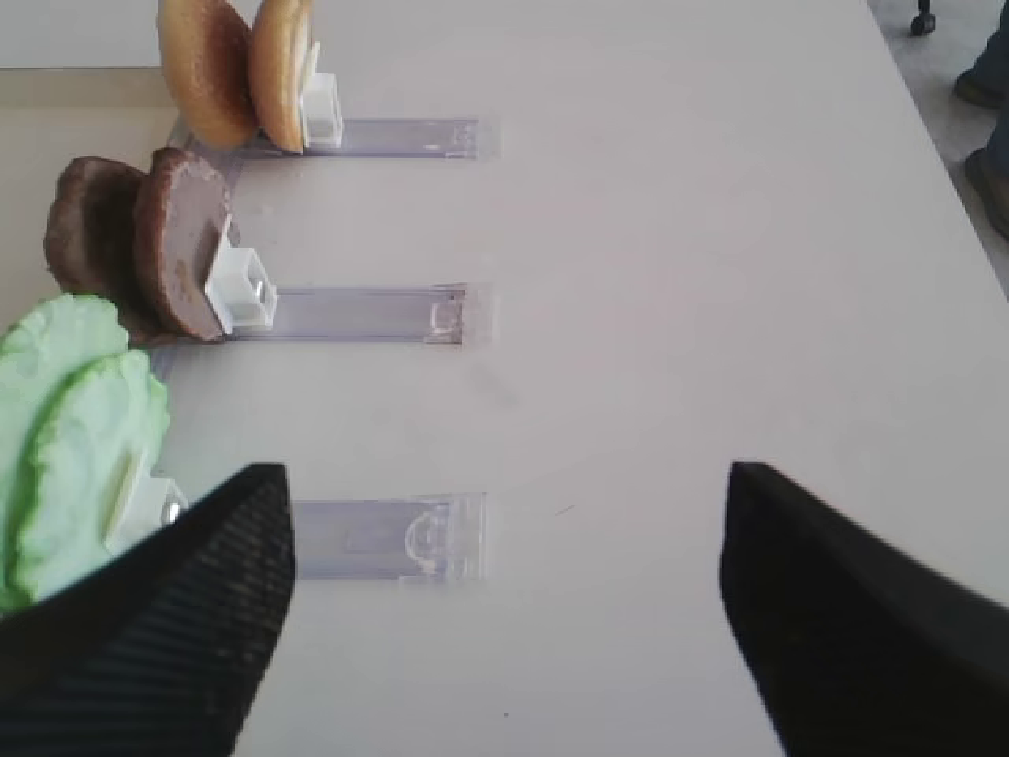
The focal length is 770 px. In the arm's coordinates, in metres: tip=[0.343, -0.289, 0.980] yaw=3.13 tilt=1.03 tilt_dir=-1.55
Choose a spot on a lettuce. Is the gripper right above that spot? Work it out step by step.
Lettuce: at (71, 428)
Going straight down, the gripper lands at: (520, 739)
Error right in the image: about -0.127 m
Error up in the image: about 0.064 m
Image right, in the arm's axes = (cos(yaw), sin(yaw)) = (cos(3.13), sin(3.13)) = (-1.000, 0.012)
Image up, in the arm's axes = (-sin(yaw), cos(yaw)) = (-0.012, -1.000)
Move = error right * image right + error up * image up = -0.127 * (-1.000, 0.012) + 0.064 * (-0.012, -1.000) = (0.126, -0.066) m
Target = tip + move = (0.343, -0.289) + (0.126, -0.066) = (0.469, -0.355) m
Length of the move = sqrt(0.126^2 + (-0.066)^2) = 0.142 m
Lined up (within 0.02 m)? 0.142 >= 0.02, so no
